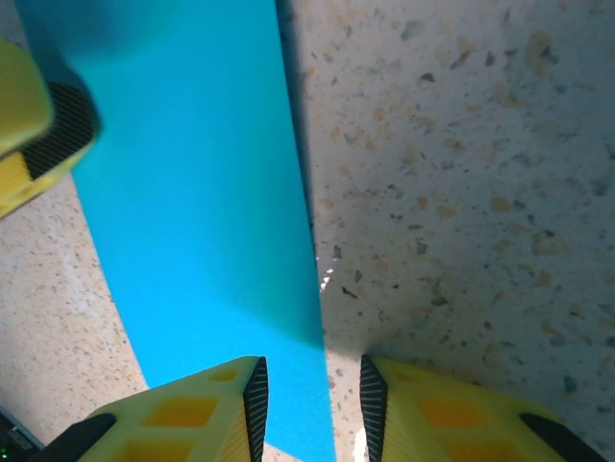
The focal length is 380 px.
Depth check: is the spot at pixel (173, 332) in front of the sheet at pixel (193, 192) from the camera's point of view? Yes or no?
No.
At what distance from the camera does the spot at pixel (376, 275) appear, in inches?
3.3 in.
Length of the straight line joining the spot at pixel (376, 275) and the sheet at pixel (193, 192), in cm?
It comes to 5.7 cm.
